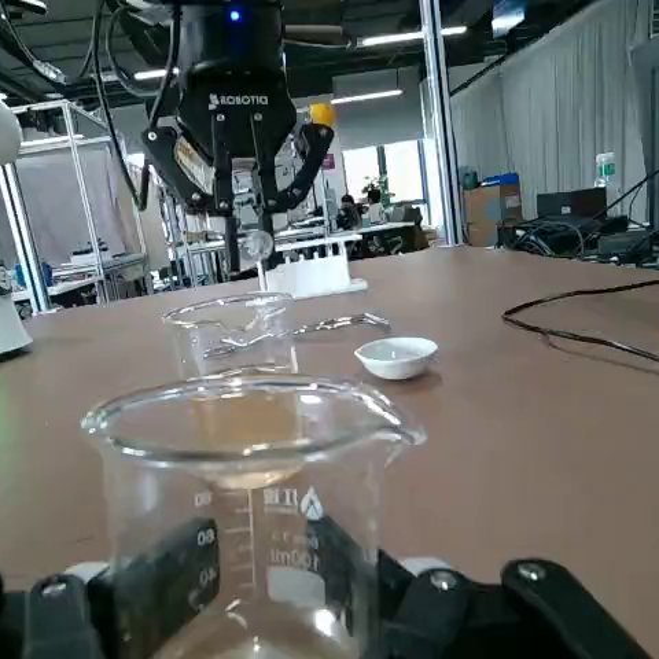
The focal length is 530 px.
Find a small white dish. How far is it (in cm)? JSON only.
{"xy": [401, 357], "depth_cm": 45.1}
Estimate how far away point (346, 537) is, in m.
0.117
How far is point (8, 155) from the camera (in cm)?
81.8
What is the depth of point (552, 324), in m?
0.539
